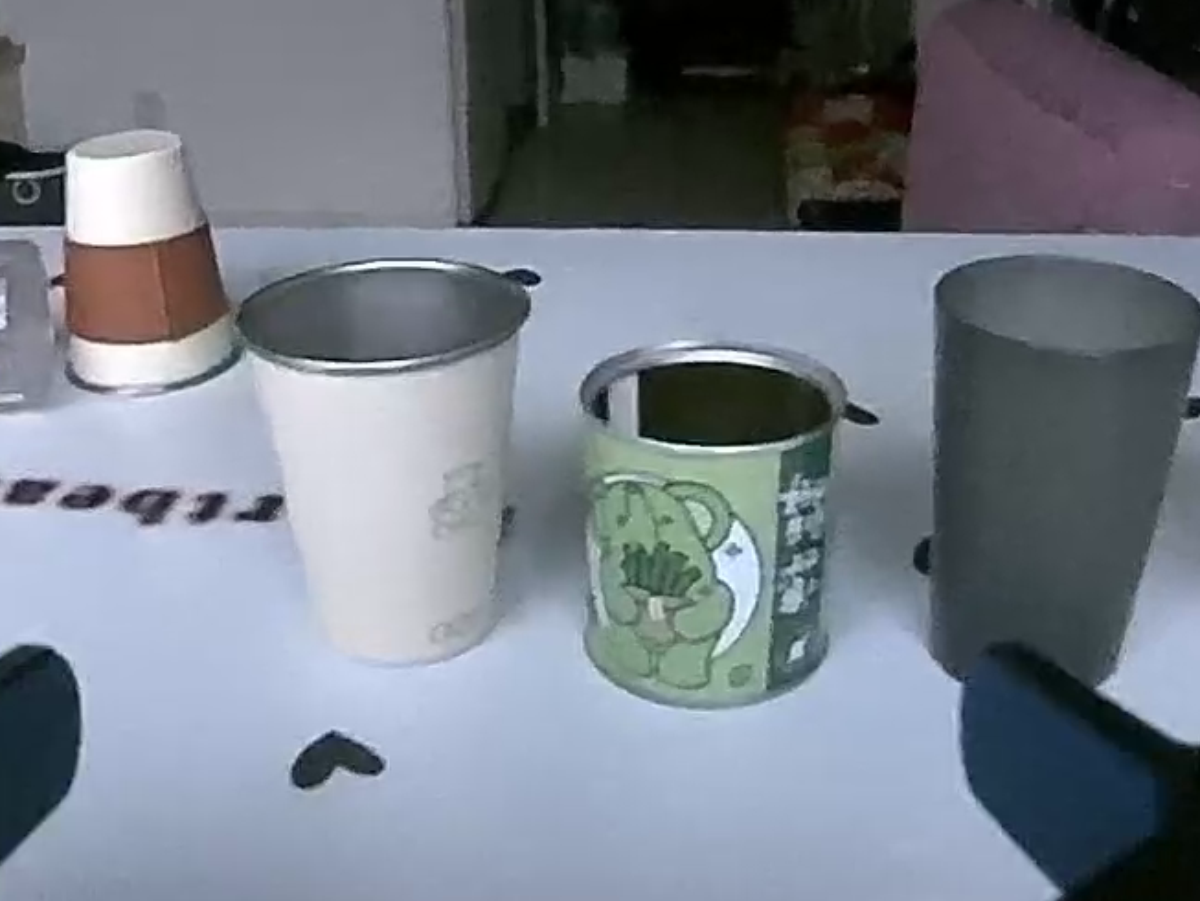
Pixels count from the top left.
Input: If the photo is rotated 180 degrees, on which side of the white metal cup at (x=394, y=460) does the grey tumbler at (x=1055, y=469) appear, left or right?
Output: left
Input: Pulling a string tight with the grey tumbler at (x=1055, y=469) as the anchor and the white metal cup at (x=394, y=460) as the far end, which way does it stretch in the image, right or left?
Output: left
